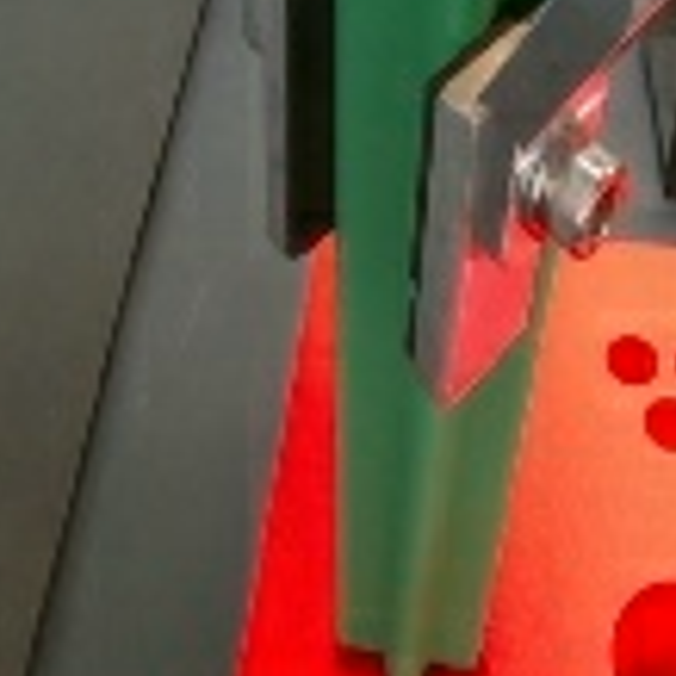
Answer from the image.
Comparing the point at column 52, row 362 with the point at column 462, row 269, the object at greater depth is the point at column 52, row 362.
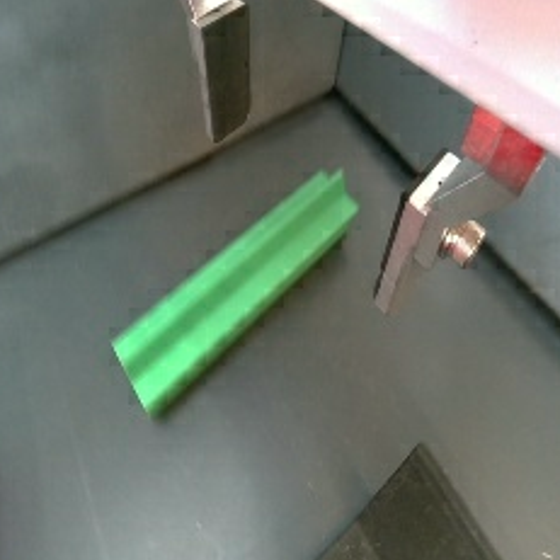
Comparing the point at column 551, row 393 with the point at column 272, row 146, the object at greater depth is the point at column 272, row 146.
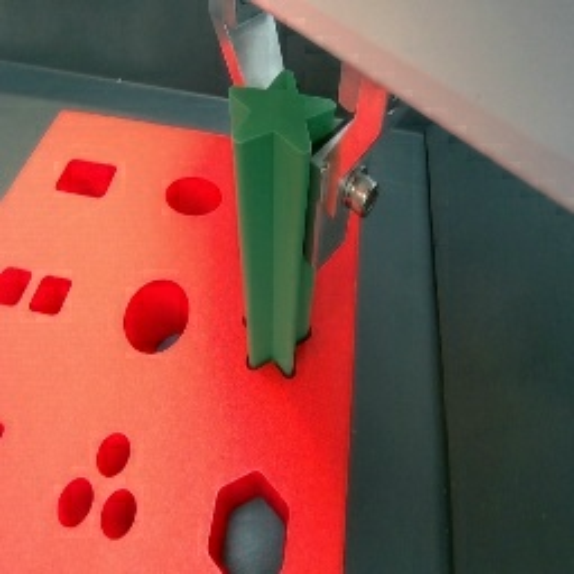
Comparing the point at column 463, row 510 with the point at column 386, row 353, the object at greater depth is the point at column 386, row 353.
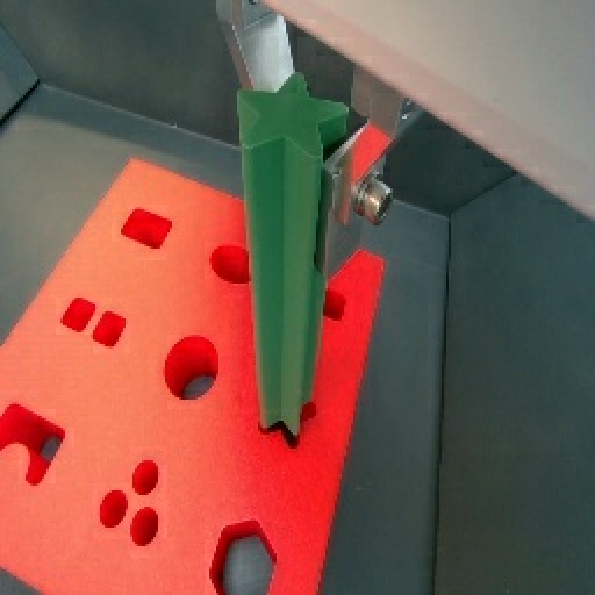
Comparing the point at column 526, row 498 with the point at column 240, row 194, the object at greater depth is the point at column 240, row 194.
